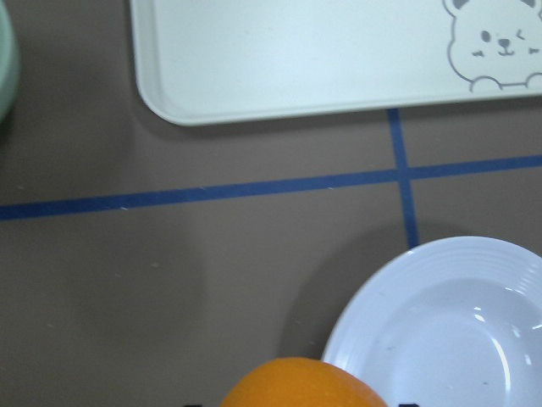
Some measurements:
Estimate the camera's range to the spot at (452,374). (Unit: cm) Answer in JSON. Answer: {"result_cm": 27.5}
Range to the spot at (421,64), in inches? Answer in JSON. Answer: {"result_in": 12.4}
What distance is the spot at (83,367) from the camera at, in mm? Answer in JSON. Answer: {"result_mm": 249}
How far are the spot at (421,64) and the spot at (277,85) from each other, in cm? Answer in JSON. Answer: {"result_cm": 12.1}
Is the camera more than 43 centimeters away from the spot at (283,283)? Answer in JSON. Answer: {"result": false}
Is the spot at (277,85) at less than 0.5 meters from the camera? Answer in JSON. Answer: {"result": true}
